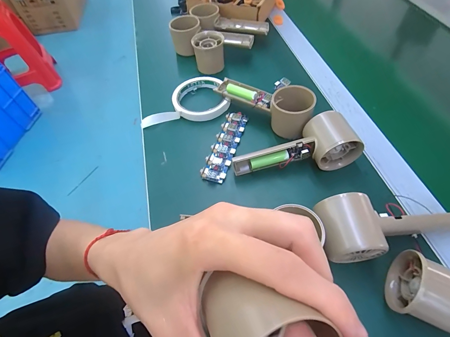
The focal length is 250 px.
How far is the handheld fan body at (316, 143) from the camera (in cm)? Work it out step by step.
Edges: (235, 175), (345, 118)
Real span ≈ 15.6 cm
Apparent span = √((345 - 235)² + (175 - 118)²) = 124 px
Depth = focal length · real span / apparent span = 250 · 15.6 / 124 = 31.5 cm
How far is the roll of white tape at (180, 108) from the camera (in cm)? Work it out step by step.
Edges: (144, 118), (228, 107)
Real span ≈ 14.3 cm
Apparent span = √((228 - 144)² + (118 - 107)²) = 85 px
Depth = focal length · real span / apparent span = 250 · 14.3 / 85 = 42.1 cm
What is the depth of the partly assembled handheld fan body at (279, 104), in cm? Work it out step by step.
Edges: (224, 79), (301, 135)
Real span ≈ 14.8 cm
Apparent span = √((301 - 224)² + (135 - 79)²) = 95 px
Depth = focal length · real span / apparent span = 250 · 14.8 / 95 = 38.9 cm
